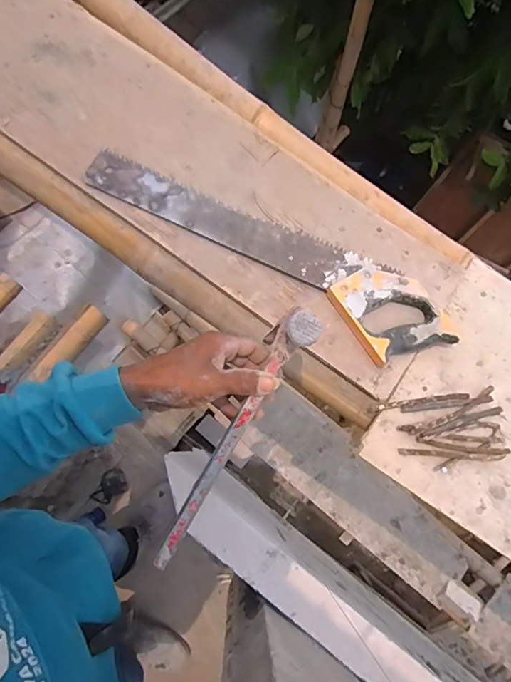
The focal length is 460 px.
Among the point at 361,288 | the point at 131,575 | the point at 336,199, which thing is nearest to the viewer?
the point at 361,288

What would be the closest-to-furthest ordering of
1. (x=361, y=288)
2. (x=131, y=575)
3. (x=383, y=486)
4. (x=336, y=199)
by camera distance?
(x=361, y=288), (x=336, y=199), (x=131, y=575), (x=383, y=486)

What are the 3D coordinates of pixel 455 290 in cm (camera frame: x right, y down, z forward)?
(27.1, -6.7, 64.7)

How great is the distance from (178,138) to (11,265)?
1845 mm

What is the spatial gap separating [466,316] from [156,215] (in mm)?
438

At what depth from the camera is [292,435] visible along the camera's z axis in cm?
238.6

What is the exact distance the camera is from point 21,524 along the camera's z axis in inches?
20.20

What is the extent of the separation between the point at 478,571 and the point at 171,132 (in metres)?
2.51

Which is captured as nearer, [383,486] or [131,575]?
[131,575]

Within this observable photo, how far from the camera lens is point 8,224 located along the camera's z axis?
2.11 m

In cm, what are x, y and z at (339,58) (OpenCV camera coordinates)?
(39.0, -132.0, 228.0)

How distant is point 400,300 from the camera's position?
0.62 m

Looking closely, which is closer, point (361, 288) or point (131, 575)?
point (361, 288)

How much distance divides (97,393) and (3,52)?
551 millimetres

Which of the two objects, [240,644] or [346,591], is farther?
[346,591]

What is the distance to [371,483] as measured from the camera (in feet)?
7.64

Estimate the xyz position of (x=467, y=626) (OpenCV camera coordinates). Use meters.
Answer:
(1.013, 1.370, 2.175)

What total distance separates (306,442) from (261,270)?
1888 mm

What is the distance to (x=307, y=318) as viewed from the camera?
385 millimetres

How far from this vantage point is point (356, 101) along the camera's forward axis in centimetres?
243.1

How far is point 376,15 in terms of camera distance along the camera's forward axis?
2039 millimetres

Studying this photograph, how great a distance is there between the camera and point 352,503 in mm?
2278

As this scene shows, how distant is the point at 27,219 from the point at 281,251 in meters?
1.92
